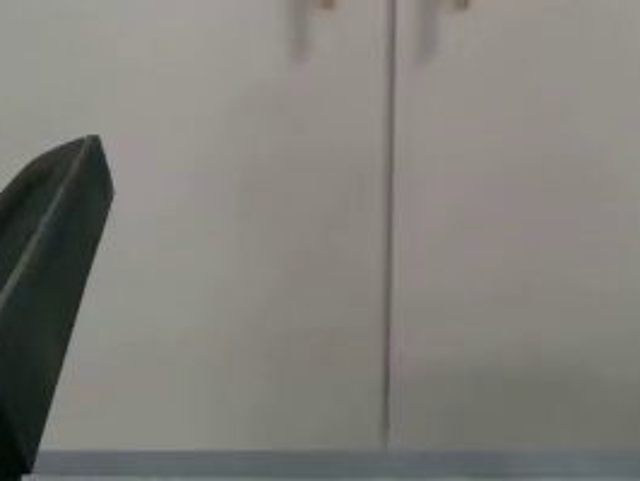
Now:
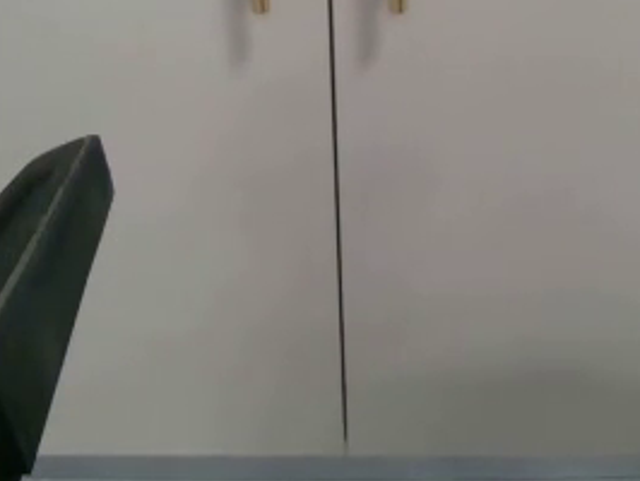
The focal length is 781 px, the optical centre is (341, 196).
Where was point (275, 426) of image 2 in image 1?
[315, 422]
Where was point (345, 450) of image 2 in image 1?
[382, 447]
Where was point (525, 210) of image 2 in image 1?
[574, 206]
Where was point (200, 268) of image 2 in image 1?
[250, 263]
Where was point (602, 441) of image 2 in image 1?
[639, 437]
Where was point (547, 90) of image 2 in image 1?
[601, 87]
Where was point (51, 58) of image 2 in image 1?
[113, 53]
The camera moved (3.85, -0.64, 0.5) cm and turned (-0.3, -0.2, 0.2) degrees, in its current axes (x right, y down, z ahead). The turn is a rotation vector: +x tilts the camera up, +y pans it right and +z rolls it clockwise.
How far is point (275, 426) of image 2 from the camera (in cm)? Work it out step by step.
Same point in image 1: (315, 422)
Lens distortion: small
Without the rotation = (315, 422) rotated by (0.3, 0.2, -0.2) degrees = (319, 418)
Parallax in x = 319 − 275 = 44 px
Pixels from centre = 319 − 341 = -22 px
Depth = (focal length × move right − pixels from centre × move ahead) ÷ parallax = (781 × 3.85 − (-22) × 0.5) ÷ 44 = (3006.85 − (-11)) ÷ 44 = 3017.85 ÷ 44 = 68.6 cm
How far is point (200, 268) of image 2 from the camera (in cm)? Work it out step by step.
Same point in image 1: (250, 263)
Lens distortion: small
Without the rotation = (250, 263) rotated by (0.3, 0.2, -0.2) degrees = (253, 259)
Parallax in x = 253 − 200 = 53 px
Pixels from centre = 253 − 341 = -88 px
Depth = (focal length × move right − pixels from centre × move ahead) ÷ parallax = (781 × 3.85 − (-88) × 0.5) ÷ 53 = (3006.85 − (-44)) ÷ 53 = 3050.85 ÷ 53 = 57.6 cm
